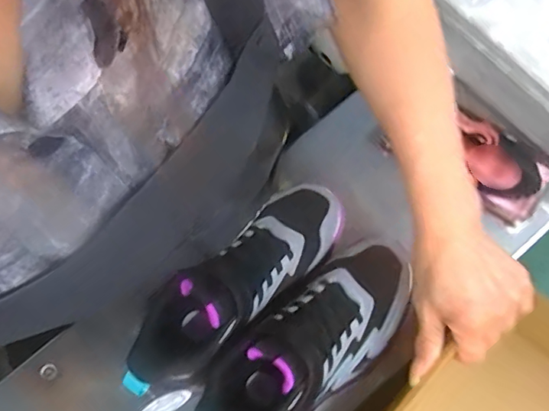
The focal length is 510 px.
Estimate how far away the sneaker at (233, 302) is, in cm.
41.7
